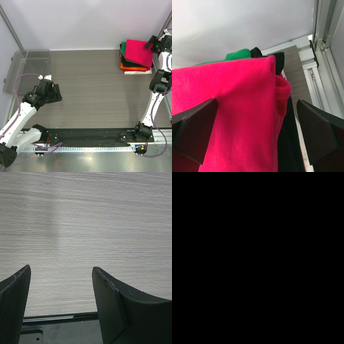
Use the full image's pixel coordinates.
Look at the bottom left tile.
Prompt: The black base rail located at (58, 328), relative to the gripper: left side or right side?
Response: left

